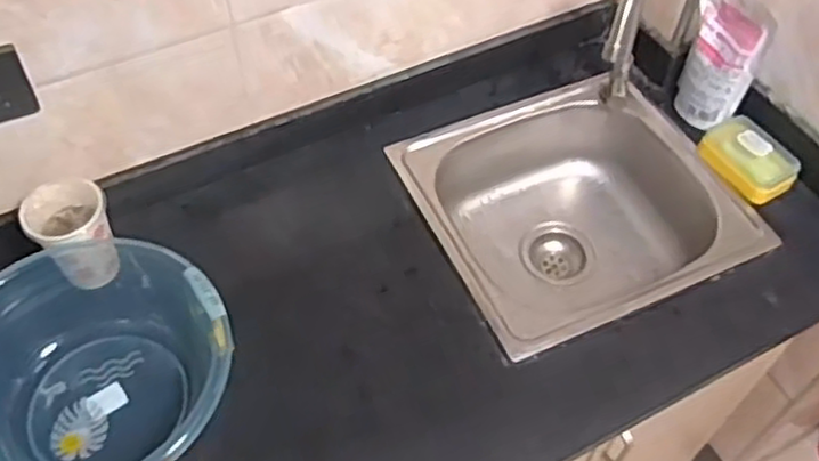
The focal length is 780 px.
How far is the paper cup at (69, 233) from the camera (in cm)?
90.5
